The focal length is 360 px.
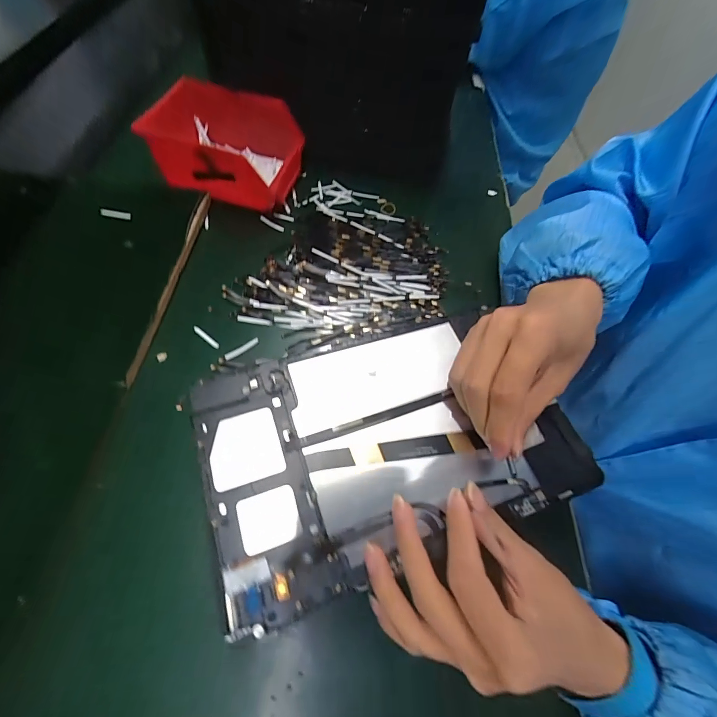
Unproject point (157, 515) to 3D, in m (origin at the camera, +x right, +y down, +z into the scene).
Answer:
(-0.143, 0.112, 0.254)

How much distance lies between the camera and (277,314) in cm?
33.6

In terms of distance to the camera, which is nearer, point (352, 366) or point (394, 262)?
point (352, 366)

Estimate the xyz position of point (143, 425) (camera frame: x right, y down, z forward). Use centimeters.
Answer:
(-16.3, 5.1, 26.9)

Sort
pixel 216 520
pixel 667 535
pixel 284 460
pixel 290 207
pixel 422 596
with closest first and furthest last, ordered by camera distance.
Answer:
pixel 422 596 < pixel 216 520 < pixel 284 460 < pixel 667 535 < pixel 290 207

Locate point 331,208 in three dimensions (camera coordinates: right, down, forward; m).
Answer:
(-0.032, -0.174, 0.415)

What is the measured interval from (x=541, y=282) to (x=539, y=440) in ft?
0.392

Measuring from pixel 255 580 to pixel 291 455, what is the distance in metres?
0.067

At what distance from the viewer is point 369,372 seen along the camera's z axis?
25.5 centimetres

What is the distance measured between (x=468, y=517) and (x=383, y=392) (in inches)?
3.71

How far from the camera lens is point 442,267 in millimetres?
375

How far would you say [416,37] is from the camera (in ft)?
1.227

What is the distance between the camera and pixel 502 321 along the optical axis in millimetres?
210

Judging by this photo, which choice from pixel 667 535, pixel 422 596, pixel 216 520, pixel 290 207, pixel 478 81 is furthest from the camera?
pixel 478 81

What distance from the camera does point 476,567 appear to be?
0.173 meters

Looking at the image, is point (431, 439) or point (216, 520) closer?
point (216, 520)

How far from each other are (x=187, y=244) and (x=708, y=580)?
0.499 meters

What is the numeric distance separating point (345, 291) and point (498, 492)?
8.66 inches

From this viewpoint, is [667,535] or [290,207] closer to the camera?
[667,535]

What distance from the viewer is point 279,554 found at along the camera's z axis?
0.193 metres

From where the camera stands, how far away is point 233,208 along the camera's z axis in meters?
0.406

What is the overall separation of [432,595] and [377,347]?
6.15 inches

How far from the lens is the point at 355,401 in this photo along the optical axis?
24.1 centimetres
